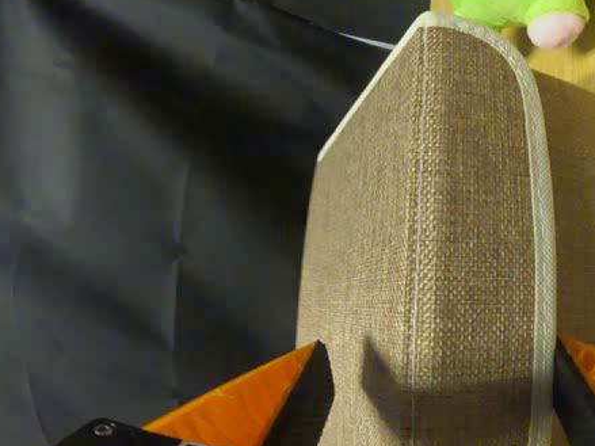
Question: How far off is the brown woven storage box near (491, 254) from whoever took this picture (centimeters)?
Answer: approx. 12.8 cm

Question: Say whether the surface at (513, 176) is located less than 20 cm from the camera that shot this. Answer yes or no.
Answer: yes

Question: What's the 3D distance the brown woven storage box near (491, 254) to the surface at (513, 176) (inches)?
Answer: approx. 1.2 in

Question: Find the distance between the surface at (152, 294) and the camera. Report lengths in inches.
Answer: approx. 36.9 in

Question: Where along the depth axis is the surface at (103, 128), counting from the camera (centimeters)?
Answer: approx. 95.8 cm

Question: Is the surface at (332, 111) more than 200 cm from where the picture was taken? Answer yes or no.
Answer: no

